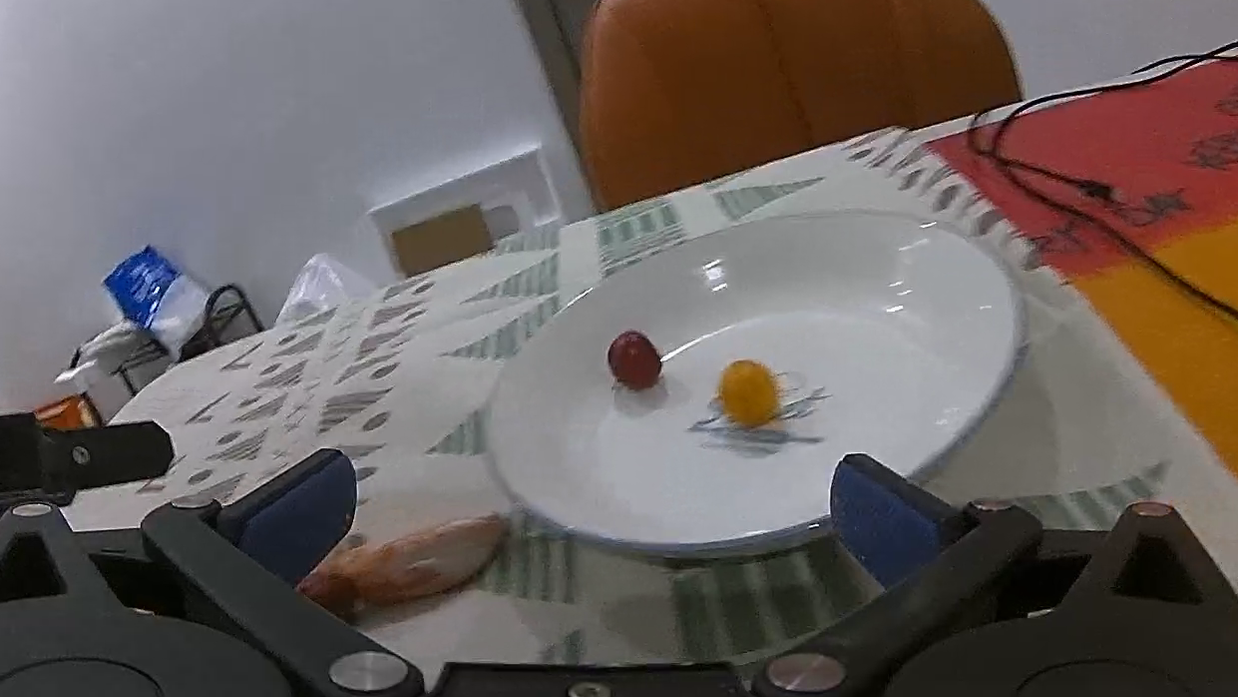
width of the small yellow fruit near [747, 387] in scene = 0.023 m
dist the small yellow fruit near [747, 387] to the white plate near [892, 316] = 0.074 m
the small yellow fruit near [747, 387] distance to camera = 0.270 m
